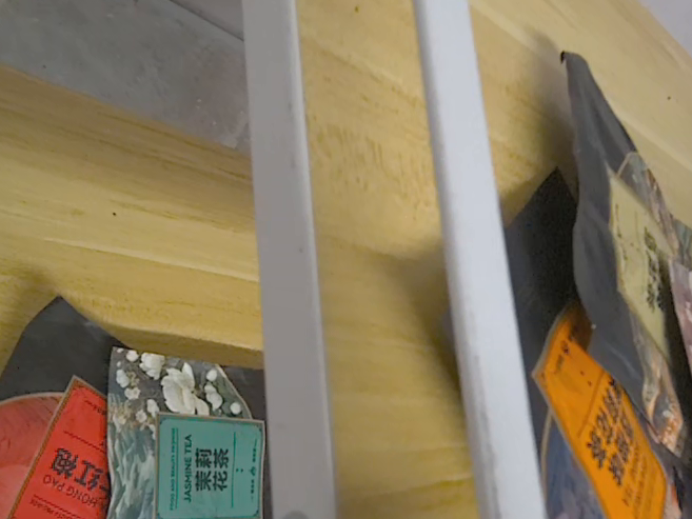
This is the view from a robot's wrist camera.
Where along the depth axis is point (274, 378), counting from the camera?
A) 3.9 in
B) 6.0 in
A
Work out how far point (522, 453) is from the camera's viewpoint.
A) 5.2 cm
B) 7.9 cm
B
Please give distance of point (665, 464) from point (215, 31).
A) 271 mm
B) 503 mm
B
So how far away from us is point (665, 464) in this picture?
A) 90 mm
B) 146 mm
B
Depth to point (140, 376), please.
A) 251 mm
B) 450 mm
A
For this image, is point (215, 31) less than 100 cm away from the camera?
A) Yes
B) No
A
